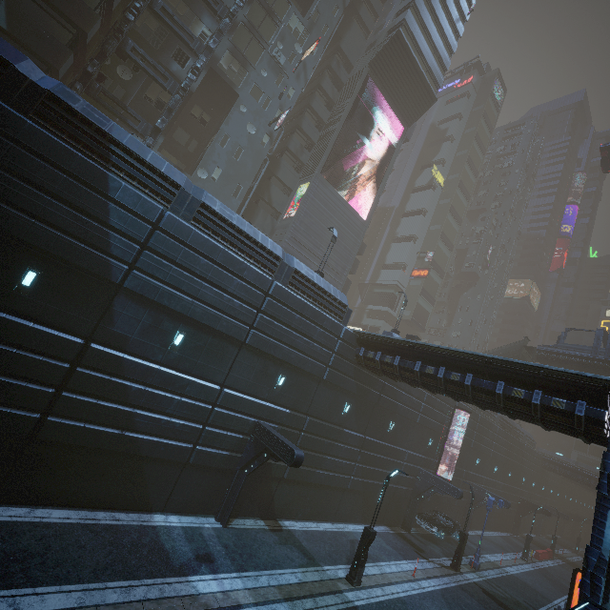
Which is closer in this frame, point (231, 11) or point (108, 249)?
point (108, 249)

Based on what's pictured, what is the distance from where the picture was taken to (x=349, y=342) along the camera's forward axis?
1994 centimetres

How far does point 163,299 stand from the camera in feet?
42.2

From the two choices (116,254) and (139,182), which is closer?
(116,254)

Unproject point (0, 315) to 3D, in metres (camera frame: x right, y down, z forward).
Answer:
(-9.90, 0.36, 9.91)

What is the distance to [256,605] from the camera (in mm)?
10914

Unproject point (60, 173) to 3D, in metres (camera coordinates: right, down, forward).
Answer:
(-8.46, -4.54, 10.55)

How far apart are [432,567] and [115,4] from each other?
138 feet

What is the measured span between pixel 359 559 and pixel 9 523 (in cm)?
1410

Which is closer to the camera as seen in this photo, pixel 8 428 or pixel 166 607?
pixel 166 607

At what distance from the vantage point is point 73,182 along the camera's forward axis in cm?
1079

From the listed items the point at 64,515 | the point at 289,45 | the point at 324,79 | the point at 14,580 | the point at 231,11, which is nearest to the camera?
the point at 14,580

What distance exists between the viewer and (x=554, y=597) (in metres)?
24.8

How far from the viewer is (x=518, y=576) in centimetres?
2603

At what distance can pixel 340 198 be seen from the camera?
3344 centimetres

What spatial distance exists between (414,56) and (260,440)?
42.2 m

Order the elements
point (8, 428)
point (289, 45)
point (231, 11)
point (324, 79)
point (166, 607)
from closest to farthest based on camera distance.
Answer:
point (166, 607)
point (8, 428)
point (231, 11)
point (289, 45)
point (324, 79)

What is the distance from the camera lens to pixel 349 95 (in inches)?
1340

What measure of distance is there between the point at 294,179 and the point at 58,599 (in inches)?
1317

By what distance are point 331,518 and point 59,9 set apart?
35041 millimetres

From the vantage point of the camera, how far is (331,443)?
19.6m

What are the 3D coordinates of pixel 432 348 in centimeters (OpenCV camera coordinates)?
(694, 236, 1662)

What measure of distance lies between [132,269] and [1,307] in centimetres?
410
